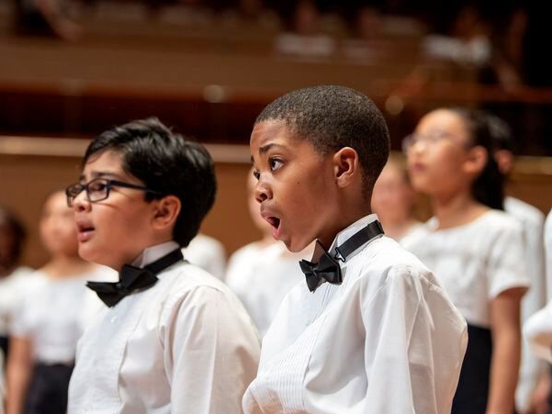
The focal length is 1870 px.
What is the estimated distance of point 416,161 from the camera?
590 cm

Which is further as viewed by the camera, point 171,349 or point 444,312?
point 171,349

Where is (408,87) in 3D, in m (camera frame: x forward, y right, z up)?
(15.66, 1.11, 1.00)

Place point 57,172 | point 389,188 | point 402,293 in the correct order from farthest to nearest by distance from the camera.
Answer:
point 57,172
point 389,188
point 402,293

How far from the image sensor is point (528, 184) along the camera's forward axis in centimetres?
1438

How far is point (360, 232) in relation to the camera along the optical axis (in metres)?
3.52

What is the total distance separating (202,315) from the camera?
160 inches

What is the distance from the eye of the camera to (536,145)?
15233 mm

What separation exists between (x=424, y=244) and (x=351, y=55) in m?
12.5

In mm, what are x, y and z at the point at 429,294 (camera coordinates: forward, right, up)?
(3303, 271, -154)

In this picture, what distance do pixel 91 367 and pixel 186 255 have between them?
5323 mm

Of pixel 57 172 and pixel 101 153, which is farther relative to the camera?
pixel 57 172

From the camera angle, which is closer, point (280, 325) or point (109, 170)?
point (280, 325)

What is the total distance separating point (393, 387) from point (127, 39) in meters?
15.2

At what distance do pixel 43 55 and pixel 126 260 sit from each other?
1271 centimetres

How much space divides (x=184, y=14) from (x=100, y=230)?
14903 millimetres

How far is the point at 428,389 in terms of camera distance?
3194 mm

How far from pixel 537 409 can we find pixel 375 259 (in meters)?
5.32

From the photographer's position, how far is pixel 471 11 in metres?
19.5

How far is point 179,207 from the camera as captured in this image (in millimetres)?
4590

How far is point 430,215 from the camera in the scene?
12.7 metres

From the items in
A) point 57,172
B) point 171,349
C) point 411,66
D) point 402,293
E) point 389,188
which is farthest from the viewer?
point 411,66

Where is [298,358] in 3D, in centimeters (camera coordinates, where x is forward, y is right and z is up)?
(340, 4, -28)
